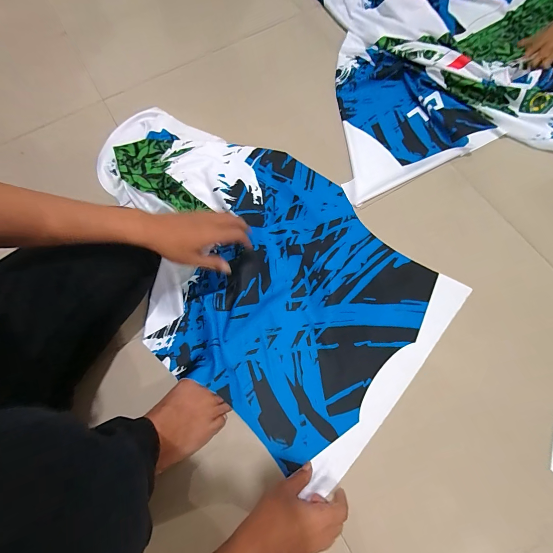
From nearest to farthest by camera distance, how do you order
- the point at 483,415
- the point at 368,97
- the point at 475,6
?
1. the point at 483,415
2. the point at 368,97
3. the point at 475,6

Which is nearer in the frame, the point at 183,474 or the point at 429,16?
the point at 183,474

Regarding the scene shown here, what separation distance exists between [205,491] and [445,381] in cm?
44.1

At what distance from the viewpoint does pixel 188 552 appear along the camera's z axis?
446 mm

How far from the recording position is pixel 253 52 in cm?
94.3

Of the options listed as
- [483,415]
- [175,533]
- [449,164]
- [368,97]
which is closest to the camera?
[175,533]

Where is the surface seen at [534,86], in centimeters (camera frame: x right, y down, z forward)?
(56.0, -41.1, 66.6)

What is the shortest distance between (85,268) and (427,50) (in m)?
0.88

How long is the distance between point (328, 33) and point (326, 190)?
56.1cm

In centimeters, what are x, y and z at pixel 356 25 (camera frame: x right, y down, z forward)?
(20.9, -65.8, 80.4)

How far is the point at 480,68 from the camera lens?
0.70 metres

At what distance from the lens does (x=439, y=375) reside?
1.786 feet

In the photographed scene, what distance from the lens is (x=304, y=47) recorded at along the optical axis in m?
0.91

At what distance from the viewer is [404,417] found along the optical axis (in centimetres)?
52.2

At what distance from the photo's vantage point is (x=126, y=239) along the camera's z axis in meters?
0.43

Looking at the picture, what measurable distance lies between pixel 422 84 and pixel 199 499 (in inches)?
37.56

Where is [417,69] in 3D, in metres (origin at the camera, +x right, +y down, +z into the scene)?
(0.331, -0.486, 0.723)

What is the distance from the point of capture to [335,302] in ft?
1.85

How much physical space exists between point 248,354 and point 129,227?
287 mm

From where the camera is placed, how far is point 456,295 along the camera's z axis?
0.57 m

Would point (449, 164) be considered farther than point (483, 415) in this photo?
Yes

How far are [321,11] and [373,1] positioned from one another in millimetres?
147

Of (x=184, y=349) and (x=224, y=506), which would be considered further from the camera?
(x=184, y=349)
